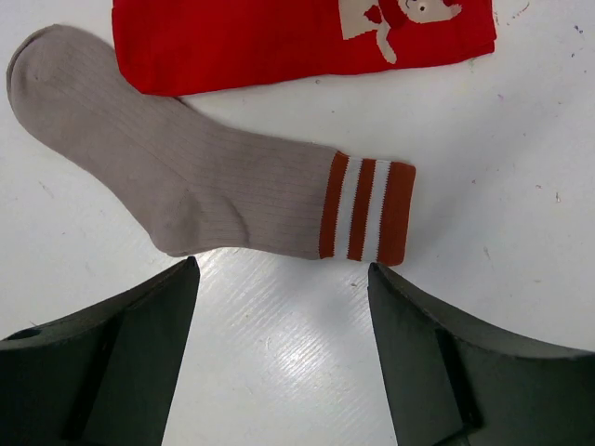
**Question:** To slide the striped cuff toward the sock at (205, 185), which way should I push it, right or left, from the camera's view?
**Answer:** left

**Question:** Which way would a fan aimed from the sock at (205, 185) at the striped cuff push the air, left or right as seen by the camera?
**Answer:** right

